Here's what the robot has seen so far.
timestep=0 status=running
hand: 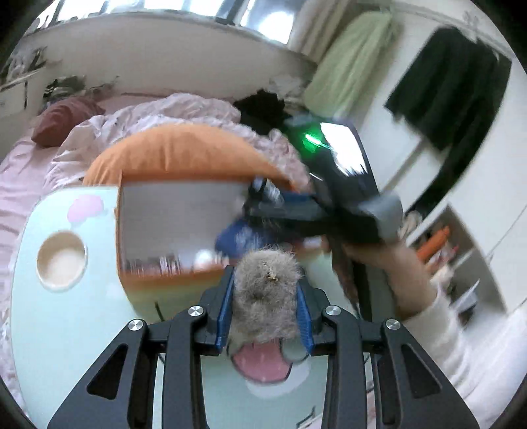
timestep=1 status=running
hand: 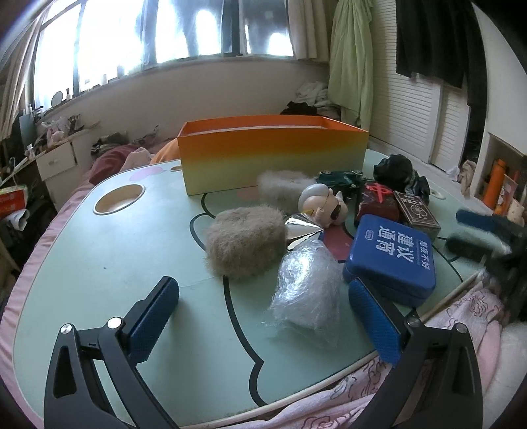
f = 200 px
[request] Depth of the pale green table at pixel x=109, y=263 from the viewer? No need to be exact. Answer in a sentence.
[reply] The pale green table at pixel x=109, y=263 sits about 13 cm away.
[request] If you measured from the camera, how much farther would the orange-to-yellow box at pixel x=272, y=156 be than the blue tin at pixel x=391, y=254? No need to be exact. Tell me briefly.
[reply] Just about 10 cm.
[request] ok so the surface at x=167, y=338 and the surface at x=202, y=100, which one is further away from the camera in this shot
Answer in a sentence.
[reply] The surface at x=202, y=100 is the farther one.
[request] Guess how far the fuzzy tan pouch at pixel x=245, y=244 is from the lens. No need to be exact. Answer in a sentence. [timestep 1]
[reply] The fuzzy tan pouch at pixel x=245, y=244 sits about 11 cm away.
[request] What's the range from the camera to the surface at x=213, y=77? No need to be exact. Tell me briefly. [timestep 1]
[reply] 115 cm, roughly.
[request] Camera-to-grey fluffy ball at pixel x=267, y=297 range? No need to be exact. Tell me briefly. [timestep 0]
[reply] 11 cm.
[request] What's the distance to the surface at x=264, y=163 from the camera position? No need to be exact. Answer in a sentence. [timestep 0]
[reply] I'd say 40 cm.
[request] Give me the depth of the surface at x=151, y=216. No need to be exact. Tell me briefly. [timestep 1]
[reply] Looks like 18 cm.
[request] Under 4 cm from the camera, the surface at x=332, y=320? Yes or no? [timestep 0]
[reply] No.
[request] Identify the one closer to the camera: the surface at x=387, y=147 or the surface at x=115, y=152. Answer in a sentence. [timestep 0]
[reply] The surface at x=115, y=152 is closer.
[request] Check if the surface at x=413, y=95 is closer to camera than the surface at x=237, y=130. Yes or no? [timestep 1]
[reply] No.
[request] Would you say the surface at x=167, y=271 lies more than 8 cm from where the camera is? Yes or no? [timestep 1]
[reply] Yes.
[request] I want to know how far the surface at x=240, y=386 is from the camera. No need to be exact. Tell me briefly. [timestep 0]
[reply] 15 cm, roughly.
